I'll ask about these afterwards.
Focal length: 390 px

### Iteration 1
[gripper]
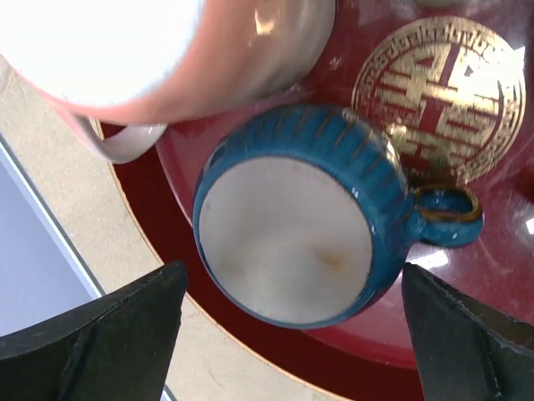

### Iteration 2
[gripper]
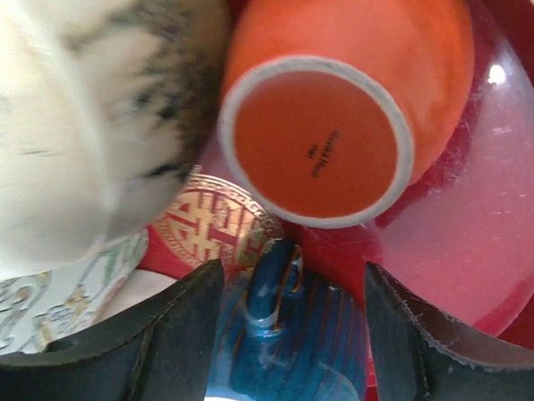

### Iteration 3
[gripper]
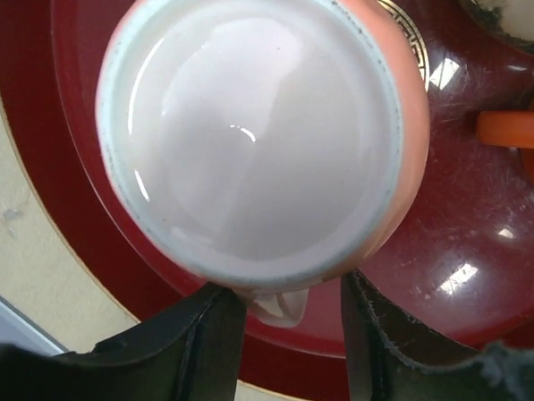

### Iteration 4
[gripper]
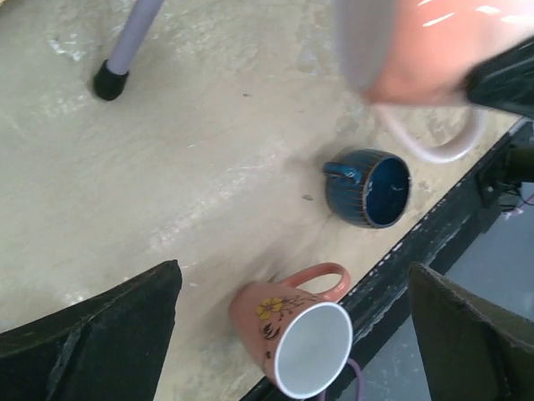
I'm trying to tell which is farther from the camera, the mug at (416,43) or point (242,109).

Point (242,109)

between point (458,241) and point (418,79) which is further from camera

Point (458,241)

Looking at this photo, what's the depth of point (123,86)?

11.4 inches

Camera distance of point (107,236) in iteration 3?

8.3 inches

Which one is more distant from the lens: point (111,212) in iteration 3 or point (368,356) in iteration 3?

Point (111,212) in iteration 3

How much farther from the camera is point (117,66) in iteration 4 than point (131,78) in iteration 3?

6.8 inches

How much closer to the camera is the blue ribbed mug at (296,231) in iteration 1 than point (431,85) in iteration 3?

1.1 inches

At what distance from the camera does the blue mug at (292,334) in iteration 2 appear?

5.7 inches

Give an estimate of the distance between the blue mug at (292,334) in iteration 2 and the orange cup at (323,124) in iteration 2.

4.0 inches

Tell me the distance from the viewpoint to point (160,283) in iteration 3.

8.5 inches

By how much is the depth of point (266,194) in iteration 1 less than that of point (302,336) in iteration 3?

3.1 inches

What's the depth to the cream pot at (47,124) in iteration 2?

2.5 inches

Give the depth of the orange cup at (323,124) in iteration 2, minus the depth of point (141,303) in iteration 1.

-1.7 inches

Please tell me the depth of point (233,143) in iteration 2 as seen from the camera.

3.1 inches

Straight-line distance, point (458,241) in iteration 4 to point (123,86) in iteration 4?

20.4 inches

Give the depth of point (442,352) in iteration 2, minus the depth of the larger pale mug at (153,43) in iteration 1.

-1.1 inches

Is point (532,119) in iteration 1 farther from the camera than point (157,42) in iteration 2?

Yes

